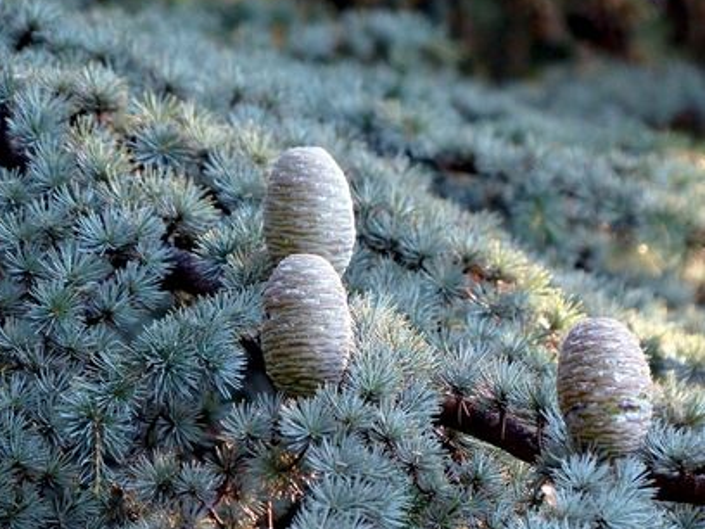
The pine cone @ 306,325 and the spot at 398,133 are 548mm apart.
The distance between the camera and the pine cone @ 306,325 comes out to 1054mm.
The distance between the camera and the spot at 576,360 comes out to 1063mm.
Seen from the camera, of the spot at 398,133 and the spot at 14,445 the further one is the spot at 398,133.
Measured point to point, the spot at 576,360 and the spot at 216,251 are 228mm apart.
Looking through the camera, the spot at 216,251 is about 1165mm away.
